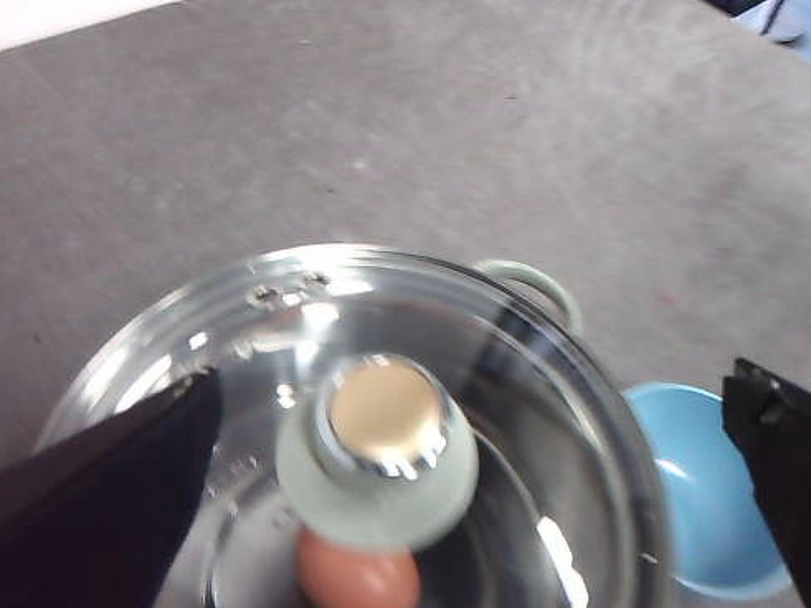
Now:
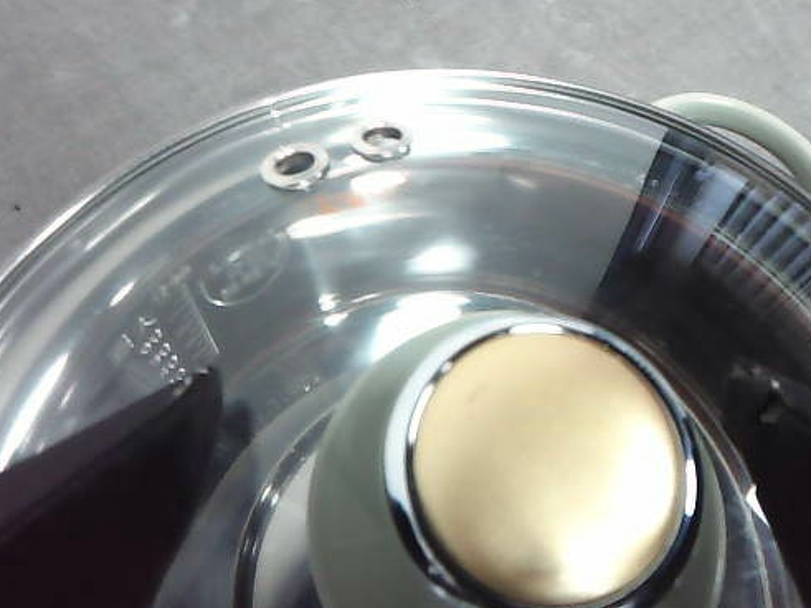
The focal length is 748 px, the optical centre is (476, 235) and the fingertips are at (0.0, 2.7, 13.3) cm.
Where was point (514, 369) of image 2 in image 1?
[375, 379]
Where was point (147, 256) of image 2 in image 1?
[180, 348]
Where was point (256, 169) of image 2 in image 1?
[243, 297]
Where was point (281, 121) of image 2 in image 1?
[255, 273]
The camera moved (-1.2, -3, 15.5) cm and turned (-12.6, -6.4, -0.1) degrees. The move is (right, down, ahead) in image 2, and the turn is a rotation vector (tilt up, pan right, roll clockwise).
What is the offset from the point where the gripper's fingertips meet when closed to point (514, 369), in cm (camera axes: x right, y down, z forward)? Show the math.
Match in image 1: (375, 379)
Lens distortion: small
Without the rotation = (375, 379) rotated by (12.6, 6.4, 0.1) degrees = (460, 212)
Shift in y = 212 - 369 = -157 px
Pixels from centre = 212 - 235 = -23 px
Depth = (focal length × move down - pixels from centre × move ahead) / shift = (748 × (-3) - (-23) × 15.5) / (-157) = (-2244 - (-356.5)) / (-157) = -1887.5 / (-157) = 12.0 cm
Right of the camera = (x - centre x) × depth / focal length = (514 - 476) × 12.0 / 748 = 0.6 cm
Down from the camera = (y - centre y) × depth / focal length = (369 - 235) × 12.0 / 748 = 2.1 cm
From the fingertips = (right, down, depth) - fingertips = (0.6, 2.1, 12.0) - (0.0, 2.7, 13.3) = (0.6, -0.6, -1.3) cm
Between the fingers? yes
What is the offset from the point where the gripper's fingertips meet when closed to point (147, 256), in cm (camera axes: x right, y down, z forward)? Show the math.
Match in image 1: (180, 348)
Lens distortion: small
Without the rotation = (180, 348) rotated by (12.6, 6.4, 0.1) degrees = (275, 181)
Shift in x = 275 - 147 = 128 px
Pixels from centre = 275 - 476 = -201 px
Depth = (focal length × move right - pixels from centre × move ahead) / shift = (748 × (-1.2) - (-201) × 15.5) / 128 = (-897.6 - (-3115.5)) / 128 = 2217.9 / 128 = 17.3 cm
Right of the camera = (x - centre x) × depth / focal length = (147 - 476) × 17.3 / 748 = -7.6 cm
Down from the camera = (y - centre y) × depth / focal length = (256 - 235) × 17.3 / 748 = 0.5 cm
From the fingertips = (right, down, depth) - fingertips = (-7.6, 0.5, 17.3) - (0.0, 2.7, 13.3) = (-7.6, -2.2, 4.0) cm
Between the fingers? no
